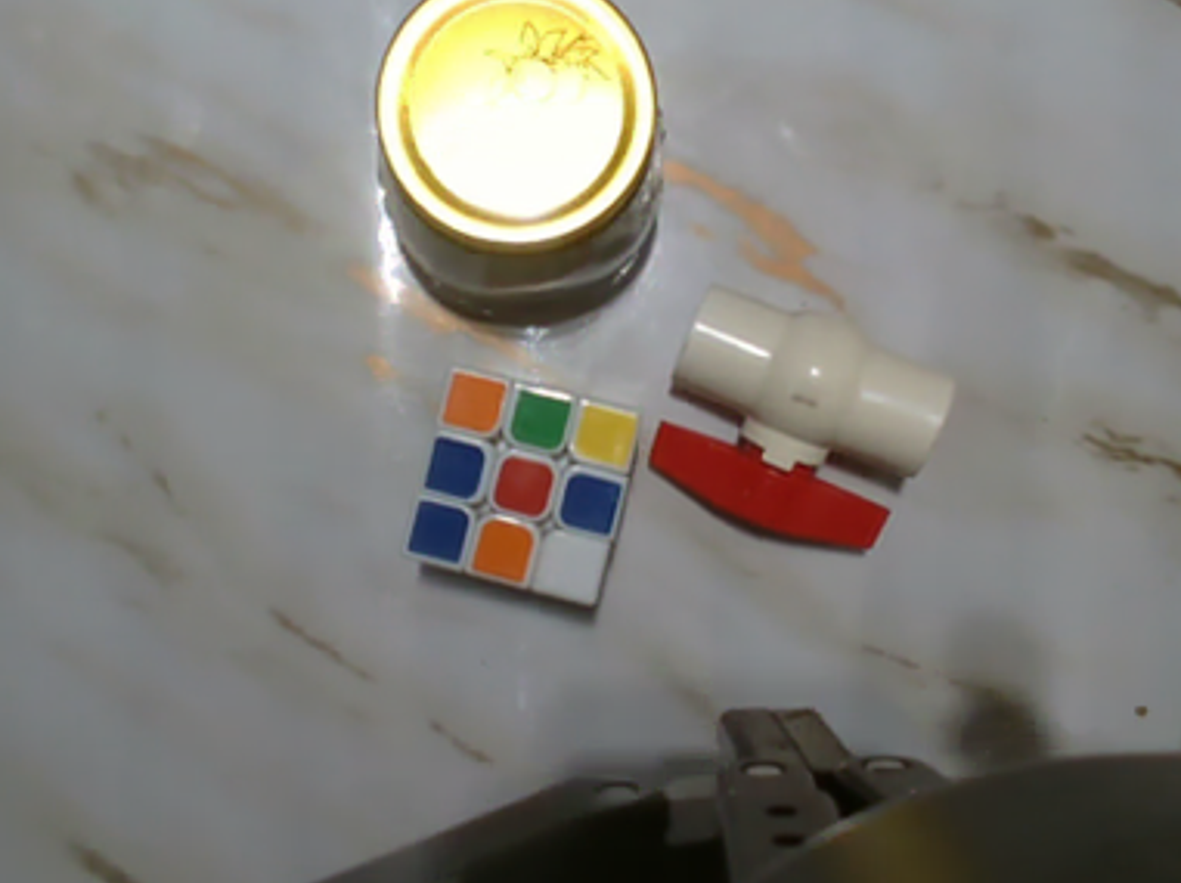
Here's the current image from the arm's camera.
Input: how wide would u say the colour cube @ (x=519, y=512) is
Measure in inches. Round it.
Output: 2
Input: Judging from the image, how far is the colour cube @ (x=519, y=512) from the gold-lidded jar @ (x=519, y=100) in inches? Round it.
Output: 4
